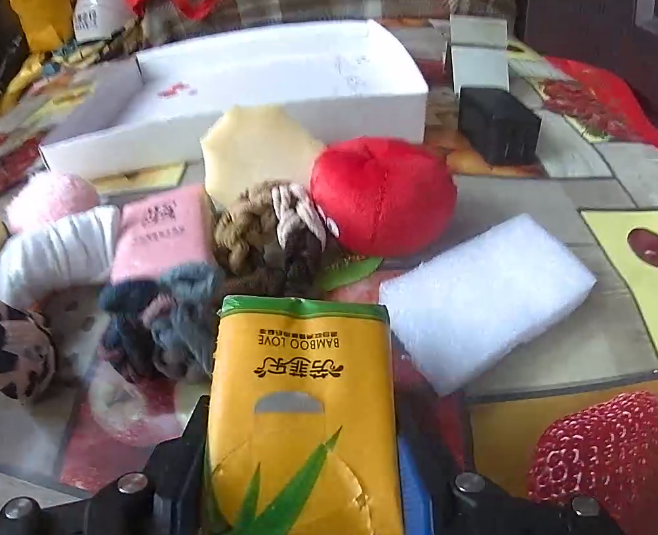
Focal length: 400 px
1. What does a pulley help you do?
Lift heavy loads
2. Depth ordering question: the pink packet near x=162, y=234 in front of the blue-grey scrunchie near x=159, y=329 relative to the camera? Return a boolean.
false
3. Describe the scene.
A gripper holds a yellow and green packet over a table with a colourful fruit-patterned cover. Around it are soft items, including a red plush, a white sponge-like block, a pink packet and some knotted fabric pieces. An open white box and a small black object sit farther back.
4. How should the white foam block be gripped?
Gently, without squashing it
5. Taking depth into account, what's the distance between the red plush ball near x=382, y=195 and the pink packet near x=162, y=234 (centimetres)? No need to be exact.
10
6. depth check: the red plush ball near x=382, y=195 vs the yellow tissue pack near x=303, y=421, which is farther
red plush ball
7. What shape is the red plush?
Round, like a ball
